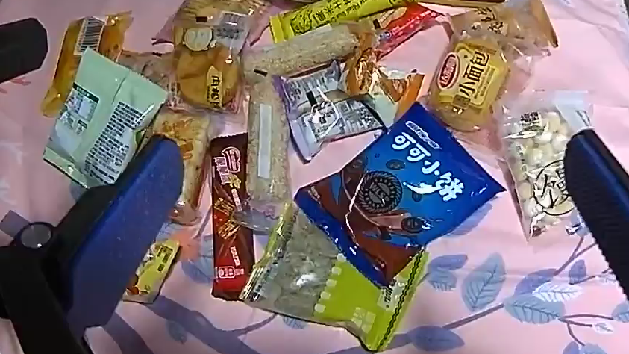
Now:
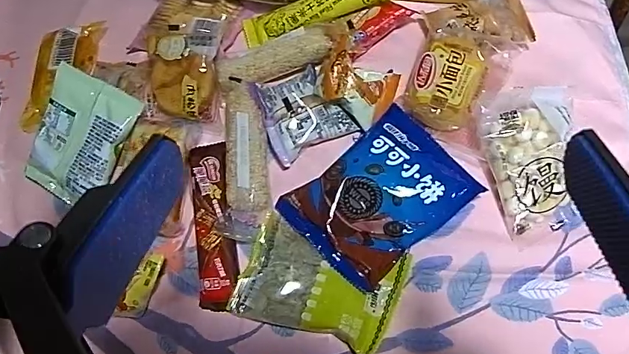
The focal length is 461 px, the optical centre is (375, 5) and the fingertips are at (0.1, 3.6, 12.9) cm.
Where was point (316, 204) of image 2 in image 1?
[335, 197]
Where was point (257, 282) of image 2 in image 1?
[271, 272]
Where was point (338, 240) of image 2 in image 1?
[356, 233]
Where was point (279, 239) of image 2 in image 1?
[296, 231]
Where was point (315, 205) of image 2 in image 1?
[335, 198]
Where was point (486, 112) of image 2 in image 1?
[507, 113]
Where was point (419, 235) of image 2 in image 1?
[436, 232]
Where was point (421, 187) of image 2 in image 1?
[441, 184]
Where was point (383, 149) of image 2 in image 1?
[405, 146]
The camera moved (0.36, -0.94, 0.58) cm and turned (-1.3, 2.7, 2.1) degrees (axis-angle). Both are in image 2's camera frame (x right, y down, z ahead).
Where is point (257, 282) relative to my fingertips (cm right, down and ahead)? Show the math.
Same point in image 1: (271, 272)
Lens distortion: too large to triangulate
Estimated depth: about 25.1 cm
Right of the camera: about -7.6 cm
Down from the camera: about 17.8 cm
From the fingertips = (right, down, depth) - fingertips = (-7.6, 17.8, 25.1) - (0.1, 3.6, 12.9) = (-7.7, 14.2, 12.2) cm
If I closed now, would that point be between the fingertips? no
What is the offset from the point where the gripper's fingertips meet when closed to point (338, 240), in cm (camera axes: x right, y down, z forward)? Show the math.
Same point in image 1: (356, 233)
Lens distortion: too large to triangulate
Estimated depth: about 26.5 cm
Right of the camera: about -2.4 cm
Down from the camera: about 14.9 cm
From the fingertips = (right, down, depth) - fingertips = (-2.4, 14.9, 26.5) - (0.1, 3.6, 12.9) = (-2.5, 11.3, 13.6) cm
If I closed now, would that point be between the fingertips? no
